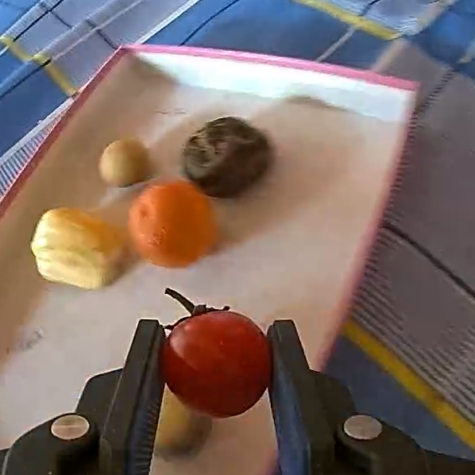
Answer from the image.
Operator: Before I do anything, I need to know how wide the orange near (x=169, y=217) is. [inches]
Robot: Approximately 1.5 in.
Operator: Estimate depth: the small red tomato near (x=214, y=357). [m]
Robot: Somewhere near 0.099 m.
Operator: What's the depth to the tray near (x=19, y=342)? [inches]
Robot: Its depth is about 9.1 in.
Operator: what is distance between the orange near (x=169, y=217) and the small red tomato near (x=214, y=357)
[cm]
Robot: Just about 11.2 cm.
